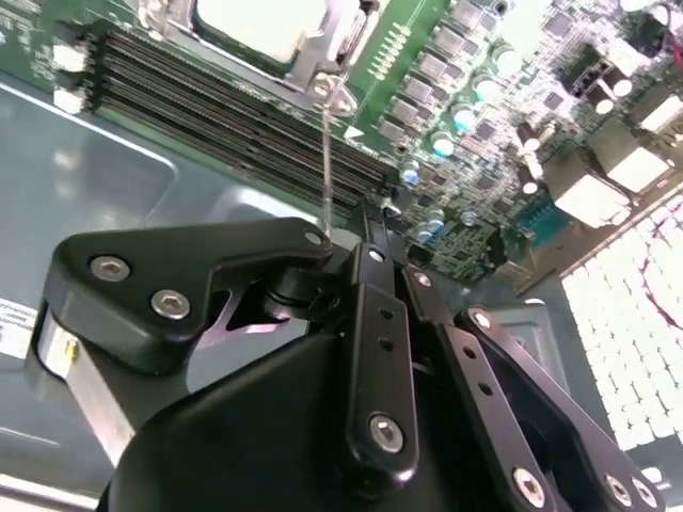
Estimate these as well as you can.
(1) Need to know the nearer one: the spot at pixel (543,49) or the spot at pixel (397,305).
Solution: spot at pixel (397,305)
(2) How much more remote from the camera is the spot at pixel (523,253) than the spot at pixel (610,386) (millimetres)?
Solution: 64
(3) Find the real distance, not the image one, between the spot at pixel (623,374) and the spot at pixel (491,374). Answer in millimetres.
Solution: 88
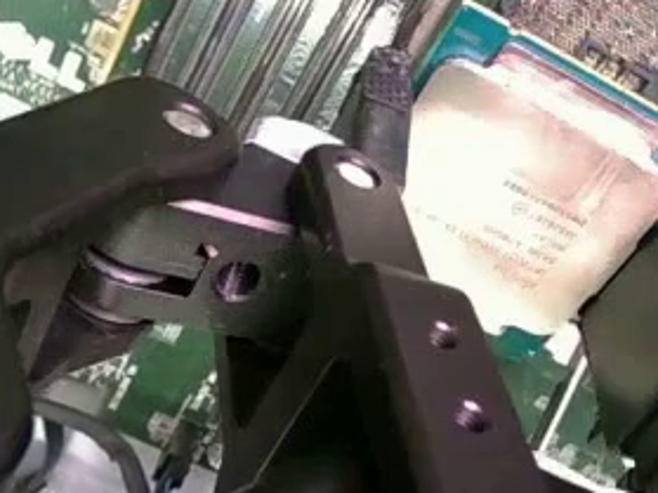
(4) Need to know the nearer one: the spot at pixel (123,272) or the spot at pixel (314,484).
Solution: spot at pixel (314,484)
(5) How much more remote from the camera is the spot at pixel (536,298) than the spot at pixel (317,385) (millimetres)?
Solution: 65
(6) Find the real distance, not the image one, between the spot at pixel (314,484) and the spot at pixel (123,272). Answer in millimetres.
Solution: 40
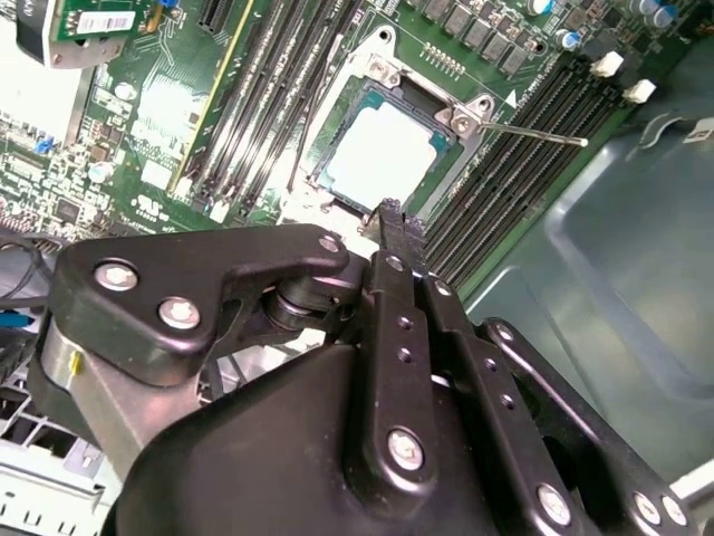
(7) How much more remote from the camera is the spot at pixel (312,283) than the spot at pixel (330,351) (millimetres)?
Solution: 21
(8) Find the real distance, not the image one, between the spot at pixel (150,313) and the spot at pixel (312,283). Answer in millimetres.
Solution: 45
